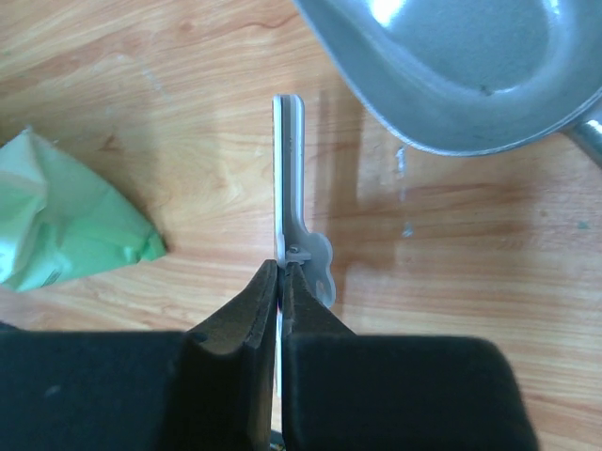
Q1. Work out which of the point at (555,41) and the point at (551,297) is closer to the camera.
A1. the point at (555,41)

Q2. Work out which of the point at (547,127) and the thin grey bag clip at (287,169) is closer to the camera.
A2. the point at (547,127)

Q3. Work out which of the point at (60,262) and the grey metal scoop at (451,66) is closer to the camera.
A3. the grey metal scoop at (451,66)

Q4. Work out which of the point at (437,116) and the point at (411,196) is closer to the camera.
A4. the point at (437,116)

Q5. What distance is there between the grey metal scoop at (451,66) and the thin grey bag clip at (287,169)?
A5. 3.0 in

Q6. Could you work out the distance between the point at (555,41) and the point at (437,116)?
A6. 1.8 in

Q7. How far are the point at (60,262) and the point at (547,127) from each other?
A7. 10.0 in

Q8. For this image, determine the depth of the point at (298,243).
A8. 6.2 in

